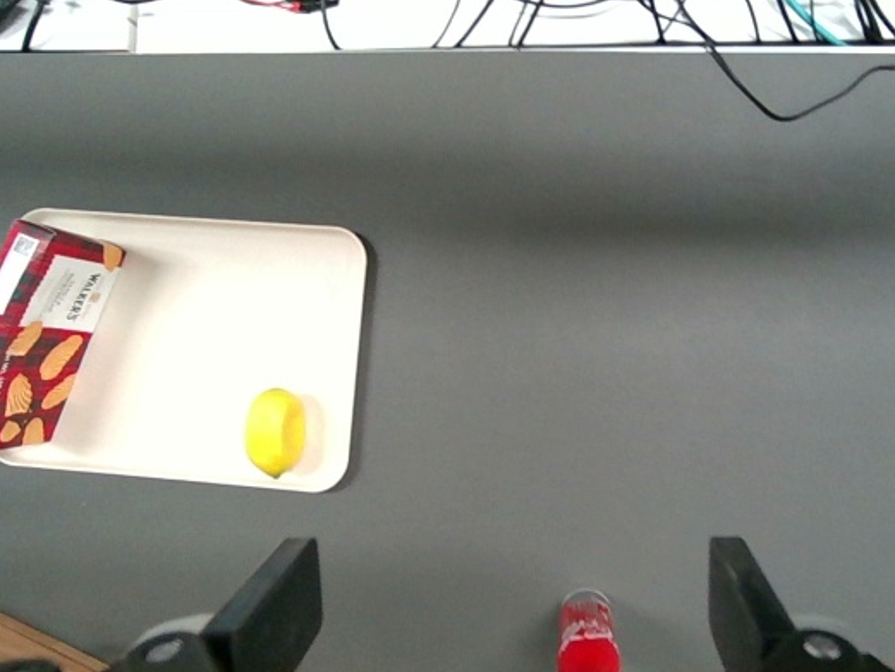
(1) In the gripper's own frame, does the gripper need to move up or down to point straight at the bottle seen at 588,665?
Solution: It's down in the gripper's frame.
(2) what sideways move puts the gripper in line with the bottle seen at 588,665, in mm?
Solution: 38 mm right, roughly.
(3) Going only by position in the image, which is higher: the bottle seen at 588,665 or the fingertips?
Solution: The fingertips are higher in the image.
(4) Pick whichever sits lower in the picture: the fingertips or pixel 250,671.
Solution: In the picture, pixel 250,671 appears lower than the fingertips.
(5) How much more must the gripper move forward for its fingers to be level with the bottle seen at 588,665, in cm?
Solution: Close to 30.8 cm.
